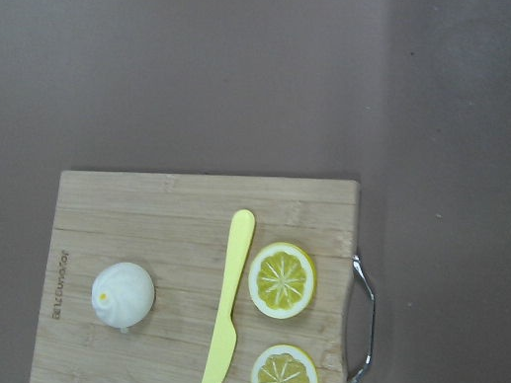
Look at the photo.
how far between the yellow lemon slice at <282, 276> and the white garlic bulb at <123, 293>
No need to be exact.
around 6 in

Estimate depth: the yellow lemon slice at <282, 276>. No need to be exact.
around 15 in

